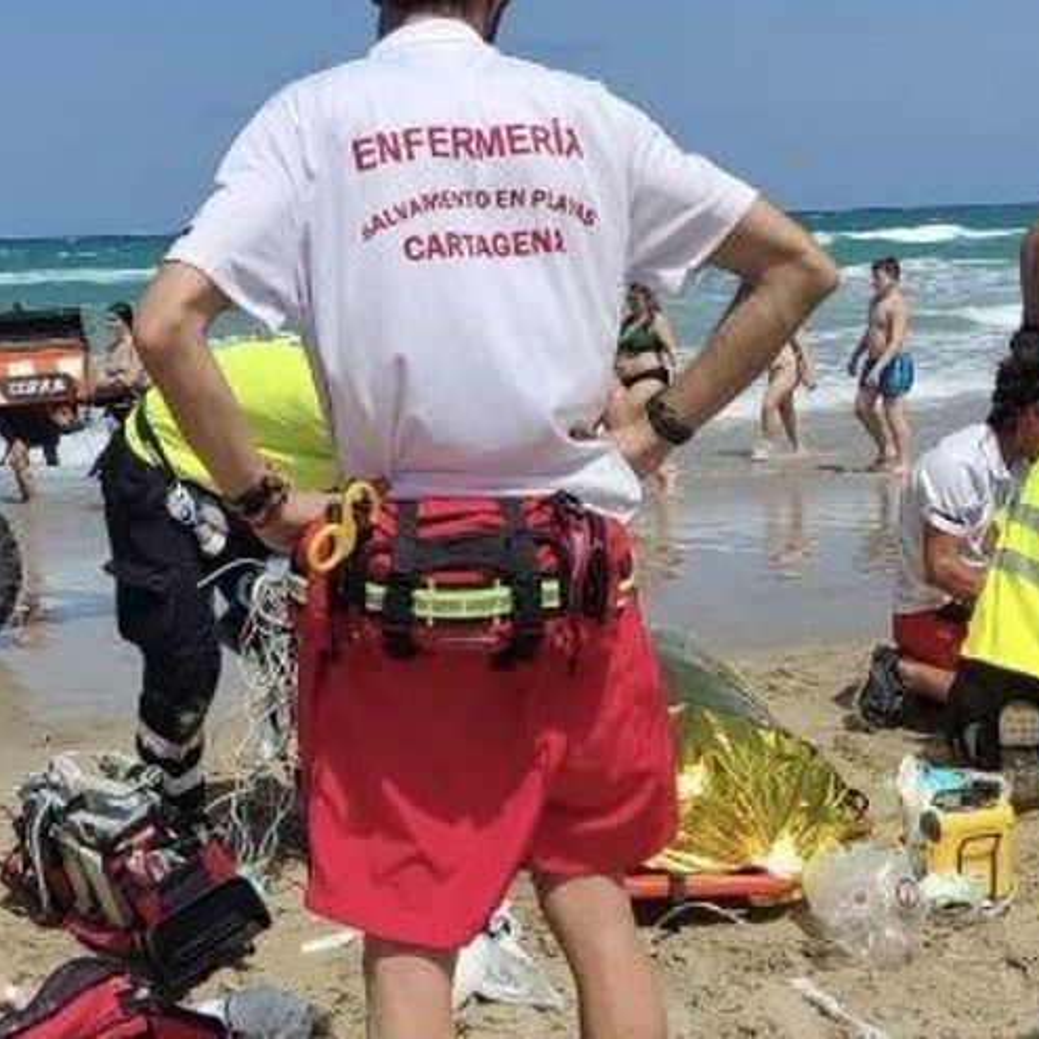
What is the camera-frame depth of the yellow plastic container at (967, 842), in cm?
471.5
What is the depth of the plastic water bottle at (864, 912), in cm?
452.0
